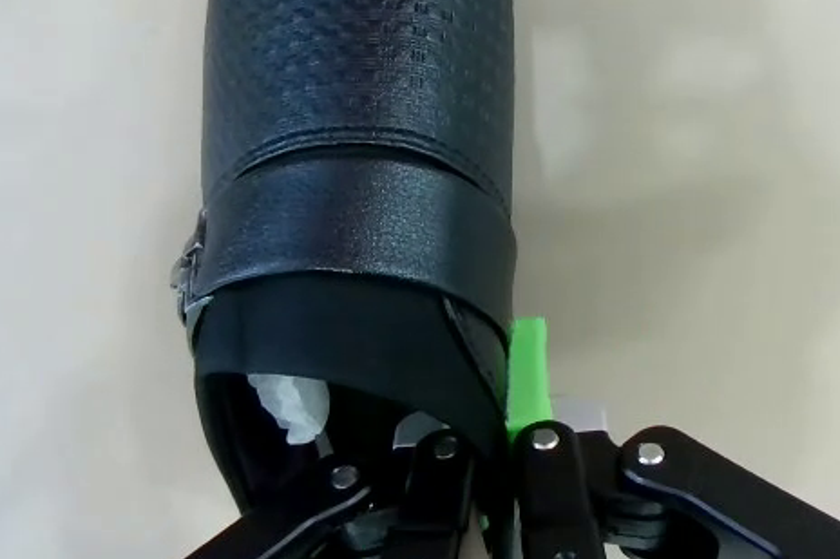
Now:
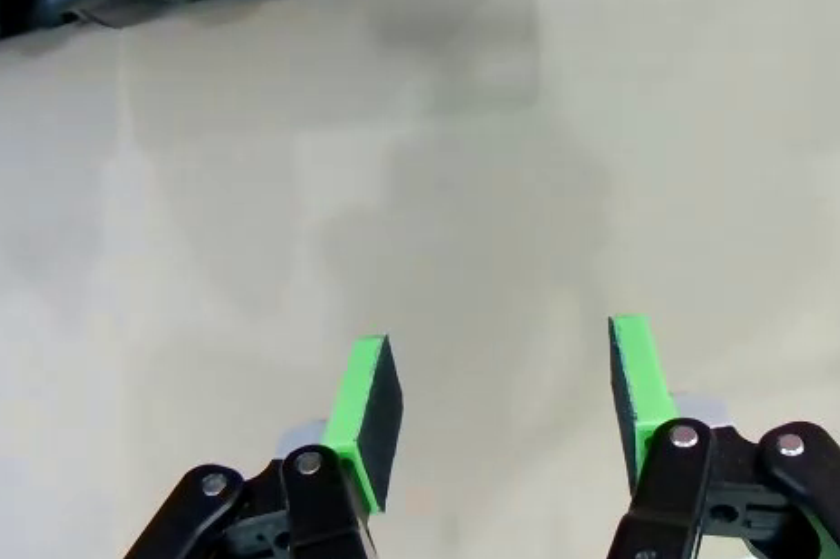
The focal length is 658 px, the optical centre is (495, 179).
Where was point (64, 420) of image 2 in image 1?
out of view
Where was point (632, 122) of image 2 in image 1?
out of view
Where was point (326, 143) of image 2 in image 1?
out of view
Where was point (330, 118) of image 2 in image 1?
out of view
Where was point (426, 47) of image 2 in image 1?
out of view
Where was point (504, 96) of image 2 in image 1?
out of view
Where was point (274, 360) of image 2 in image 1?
out of view
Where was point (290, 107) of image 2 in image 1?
out of view
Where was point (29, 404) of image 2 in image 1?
out of view
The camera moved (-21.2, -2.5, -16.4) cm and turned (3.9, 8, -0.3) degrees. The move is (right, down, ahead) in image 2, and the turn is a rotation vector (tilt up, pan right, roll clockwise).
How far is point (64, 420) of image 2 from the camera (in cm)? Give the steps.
Match in image 1: out of view, so can't triangulate
Depth ≈ 33.3 cm
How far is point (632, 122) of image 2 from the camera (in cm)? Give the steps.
Match in image 1: out of view, so can't triangulate
Depth ≈ 34.4 cm
